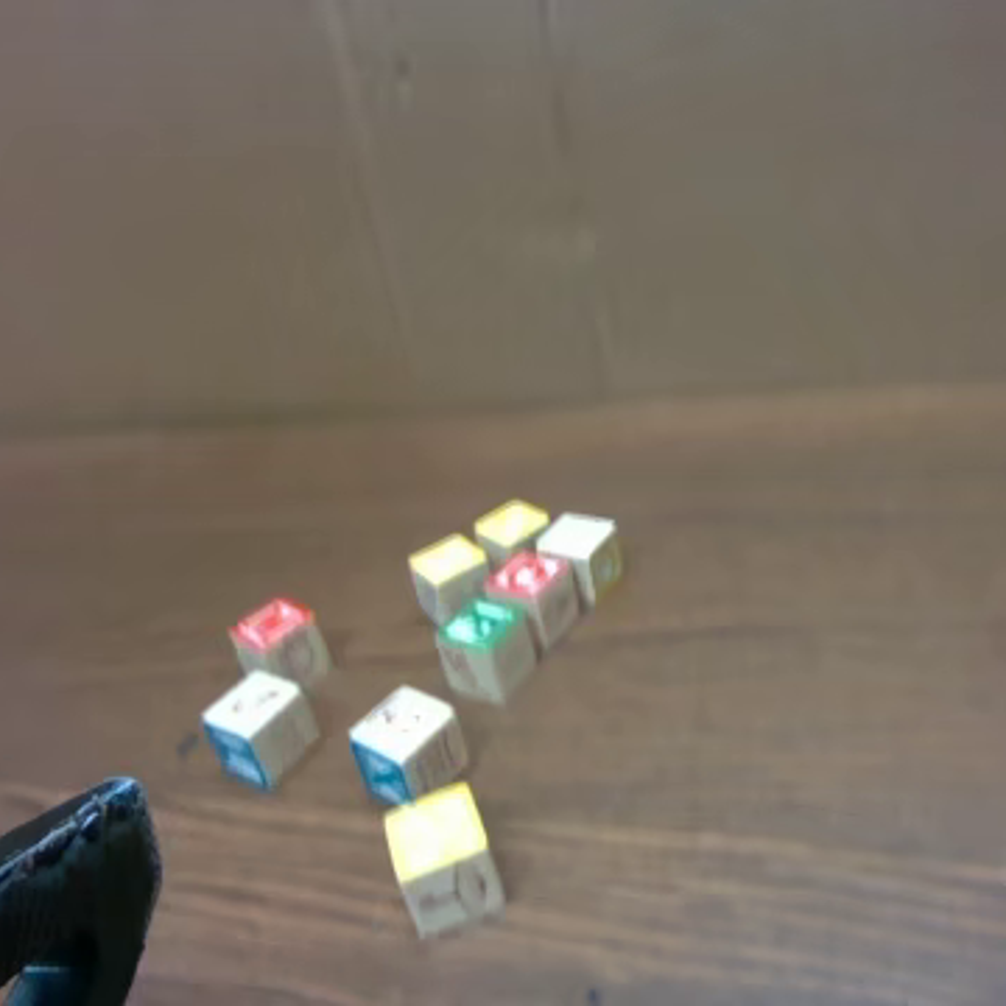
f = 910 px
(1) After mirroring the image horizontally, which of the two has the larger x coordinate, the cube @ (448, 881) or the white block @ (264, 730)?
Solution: The white block.
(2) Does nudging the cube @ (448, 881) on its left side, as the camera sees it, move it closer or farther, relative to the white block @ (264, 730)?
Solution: Farther.
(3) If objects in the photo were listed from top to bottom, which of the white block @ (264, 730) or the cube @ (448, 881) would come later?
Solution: The cube.
